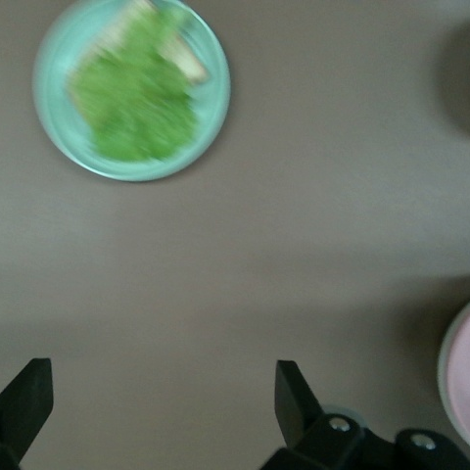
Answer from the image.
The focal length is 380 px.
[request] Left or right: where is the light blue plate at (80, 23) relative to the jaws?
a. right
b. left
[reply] b
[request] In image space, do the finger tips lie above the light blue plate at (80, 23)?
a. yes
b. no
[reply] b
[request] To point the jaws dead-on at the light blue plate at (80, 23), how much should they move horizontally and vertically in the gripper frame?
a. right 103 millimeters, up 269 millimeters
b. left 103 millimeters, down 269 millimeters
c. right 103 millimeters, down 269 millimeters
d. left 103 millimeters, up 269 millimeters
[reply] d
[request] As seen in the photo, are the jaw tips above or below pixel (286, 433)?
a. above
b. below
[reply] a
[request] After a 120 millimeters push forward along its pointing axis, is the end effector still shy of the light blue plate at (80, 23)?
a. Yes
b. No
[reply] a
